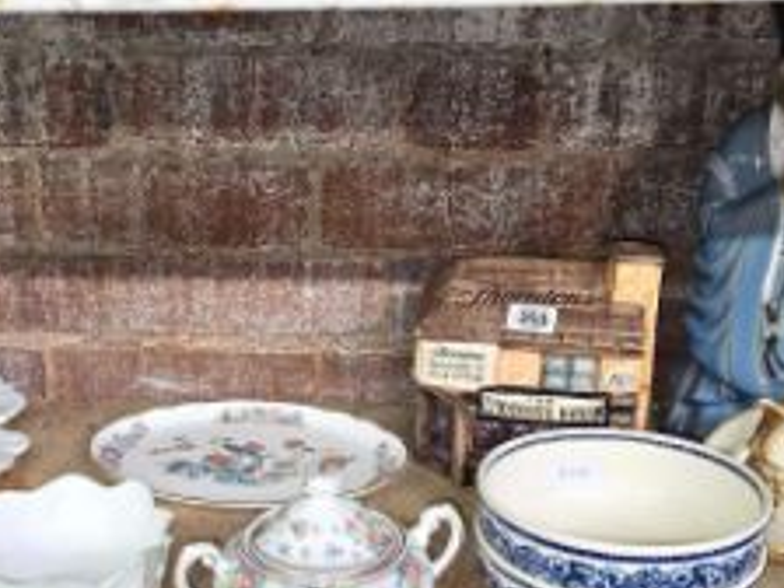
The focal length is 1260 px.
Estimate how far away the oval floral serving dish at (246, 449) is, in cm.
93.3
